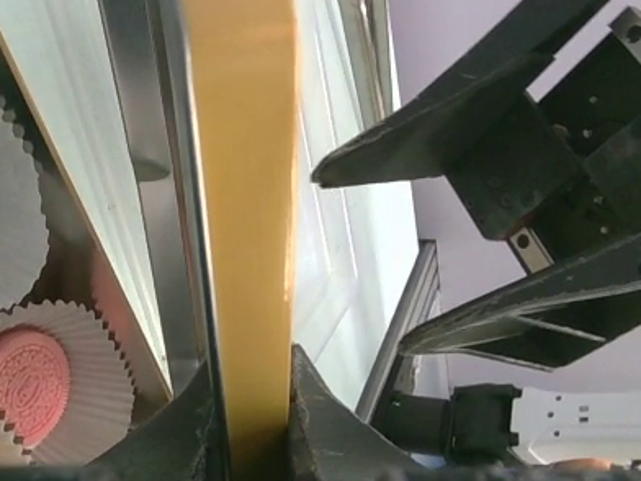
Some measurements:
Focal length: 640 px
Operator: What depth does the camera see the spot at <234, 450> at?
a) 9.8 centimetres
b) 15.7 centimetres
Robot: a
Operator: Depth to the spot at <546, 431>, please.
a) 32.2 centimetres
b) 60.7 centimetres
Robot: b
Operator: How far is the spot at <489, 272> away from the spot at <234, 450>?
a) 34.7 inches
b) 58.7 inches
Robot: a
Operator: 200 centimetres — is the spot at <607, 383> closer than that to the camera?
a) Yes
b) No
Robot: a
